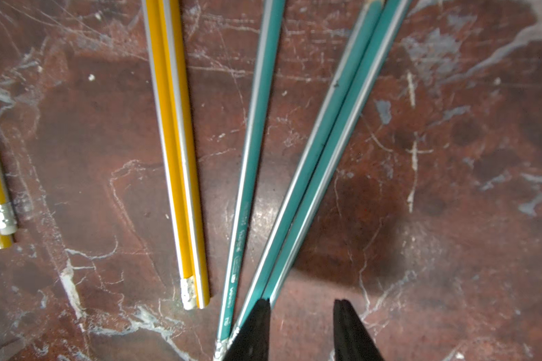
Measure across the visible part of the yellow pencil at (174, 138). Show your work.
Actual size: about 1.3 cm
Edge pixels: (161, 140), (192, 136)
Size in the image = sqrt((192 - 161)^2 + (140 - 136)^2) = 31 px
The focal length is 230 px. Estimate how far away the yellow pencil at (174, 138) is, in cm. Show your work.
Distance = focal length * actual size / size in the image = 230 * 1.3 / 31 = 9.6 cm
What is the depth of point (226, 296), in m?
0.12
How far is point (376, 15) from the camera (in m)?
0.08
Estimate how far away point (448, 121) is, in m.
0.09
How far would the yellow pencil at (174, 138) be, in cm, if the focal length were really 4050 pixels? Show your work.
Distance = focal length * actual size / size in the image = 4050 * 1.3 / 31 = 169.8 cm
